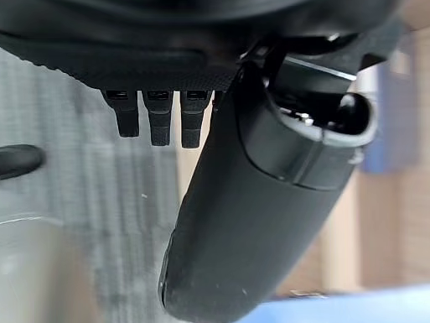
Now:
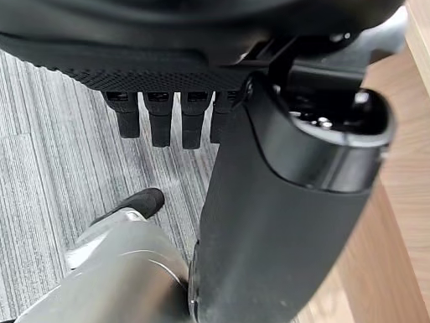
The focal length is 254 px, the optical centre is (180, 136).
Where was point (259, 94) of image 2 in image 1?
on the gripper
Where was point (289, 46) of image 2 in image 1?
on the gripper
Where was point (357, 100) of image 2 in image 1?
on the gripper
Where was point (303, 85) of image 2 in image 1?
on the gripper
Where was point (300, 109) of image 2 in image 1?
on the gripper
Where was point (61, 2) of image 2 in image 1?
on the gripper
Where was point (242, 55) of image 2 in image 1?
on the gripper
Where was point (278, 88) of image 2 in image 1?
on the gripper
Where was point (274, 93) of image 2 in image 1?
on the gripper
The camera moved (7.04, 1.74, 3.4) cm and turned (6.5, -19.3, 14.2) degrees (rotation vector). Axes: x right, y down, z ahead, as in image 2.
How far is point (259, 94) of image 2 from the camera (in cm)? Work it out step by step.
In image 1: it moves with the camera, so can't triangulate
Depth by eye ≈ 6.3 cm
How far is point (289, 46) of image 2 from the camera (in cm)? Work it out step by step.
In image 1: it moves with the camera, so can't triangulate
Depth by eye ≈ 6.1 cm
